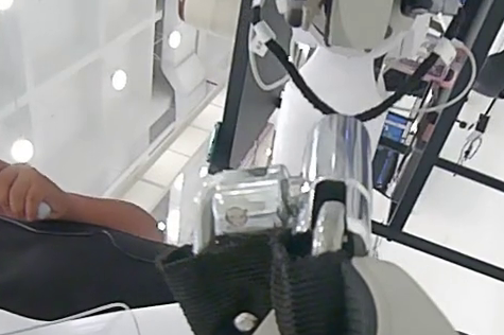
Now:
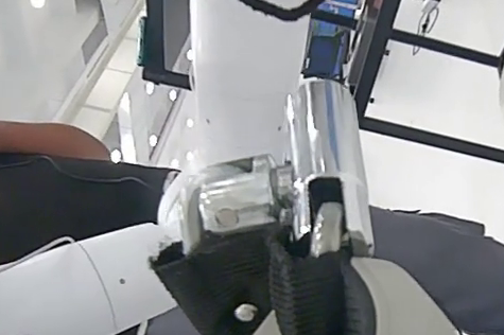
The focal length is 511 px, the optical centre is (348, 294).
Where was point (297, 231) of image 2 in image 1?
moved
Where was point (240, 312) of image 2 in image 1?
moved
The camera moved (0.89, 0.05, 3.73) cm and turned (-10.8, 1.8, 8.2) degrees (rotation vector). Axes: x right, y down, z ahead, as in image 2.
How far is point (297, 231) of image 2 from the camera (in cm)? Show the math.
In image 1: it moved, so can't triangulate
Estimated depth ≈ 11.3 cm
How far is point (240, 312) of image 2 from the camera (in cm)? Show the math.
In image 1: it moved, so can't triangulate
Estimated depth ≈ 12.9 cm
